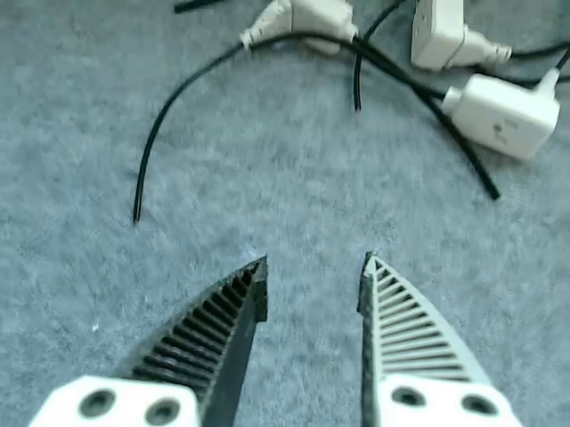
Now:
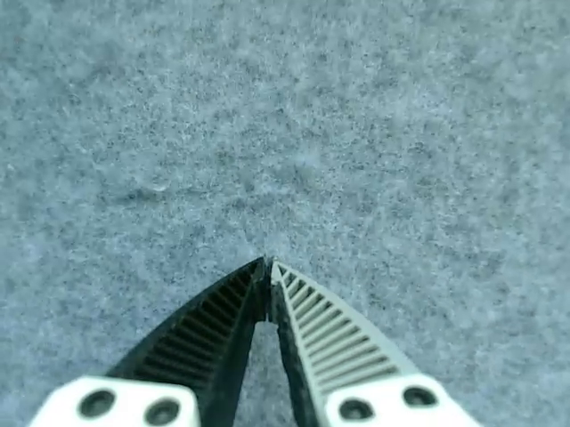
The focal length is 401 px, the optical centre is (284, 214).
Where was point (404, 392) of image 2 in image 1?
on the gripper
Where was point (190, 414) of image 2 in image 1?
on the gripper
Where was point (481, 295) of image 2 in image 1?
out of view
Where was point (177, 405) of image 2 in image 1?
on the gripper
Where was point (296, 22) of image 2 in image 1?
[355, 238]
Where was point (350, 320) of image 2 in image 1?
on the gripper
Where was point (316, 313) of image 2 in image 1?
on the gripper
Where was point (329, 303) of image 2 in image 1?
on the gripper
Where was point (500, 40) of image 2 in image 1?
[491, 271]
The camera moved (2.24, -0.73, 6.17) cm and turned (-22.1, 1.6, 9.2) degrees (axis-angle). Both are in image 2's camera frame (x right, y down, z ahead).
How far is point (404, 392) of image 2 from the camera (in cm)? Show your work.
In image 1: it moves with the camera, so can't triangulate
Depth by eye ≈ 7.4 cm
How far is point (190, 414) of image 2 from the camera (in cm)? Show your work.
In image 1: it moves with the camera, so can't triangulate
Depth by eye ≈ 6.9 cm
